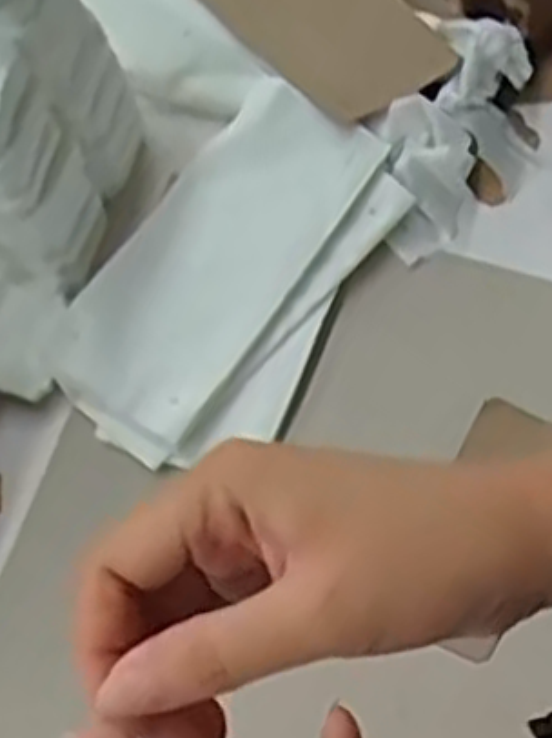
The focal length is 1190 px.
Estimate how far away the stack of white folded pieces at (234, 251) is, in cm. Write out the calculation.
Edge pixels: (371, 130), (108, 442)
Real size ≈ 26.7 cm
Apparent size = √((371 - 108)² + (442 - 130)²) = 408 px
Depth = focal length × real size / apparent size = 1190 × 26.7 / 408 = 77.9 cm
